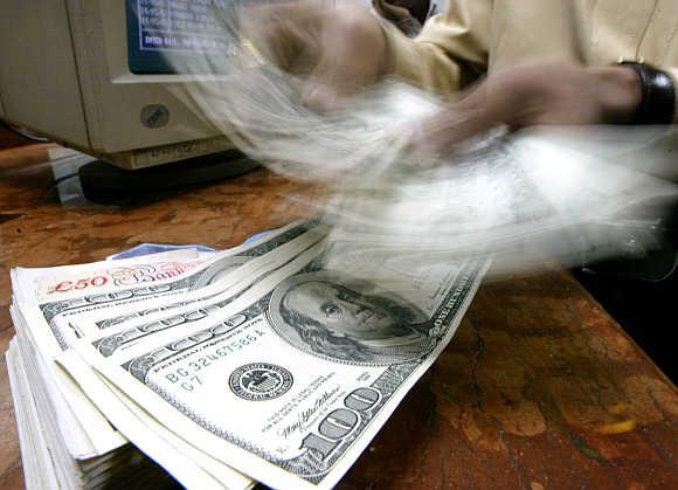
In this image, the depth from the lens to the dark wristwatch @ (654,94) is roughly 41 centimeters.
